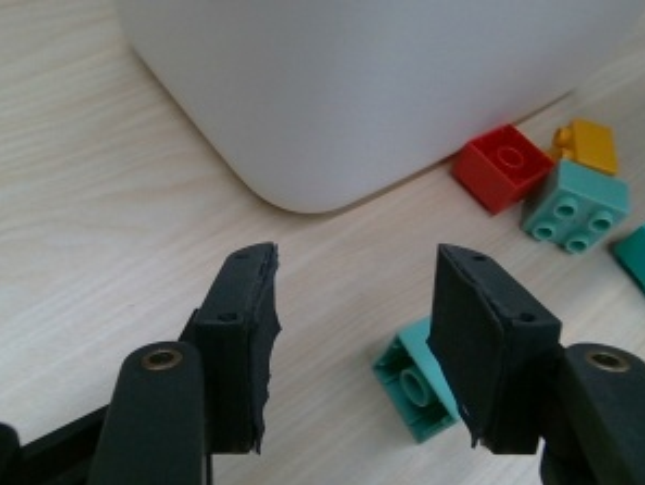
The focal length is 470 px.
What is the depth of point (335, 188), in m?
0.184
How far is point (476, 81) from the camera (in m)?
0.177
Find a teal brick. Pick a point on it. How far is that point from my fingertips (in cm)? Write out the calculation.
Where the fingertips would meet: pixel (357, 292), depth ≈ 11.4 cm
Teal brick: pixel (580, 205), depth ≈ 20.2 cm
Forward = object depth - fingertip depth = 20.2 - 11.4 = 8.8 cm
Right of the fingertips ≈ 10.4 cm
Down from the fingertips ≈ -3.1 cm
Total distance = √(forward² + right² + down²) = √(8.8² + 10.4² + (-3.1)²) = 14.0 cm
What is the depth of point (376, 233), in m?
0.209
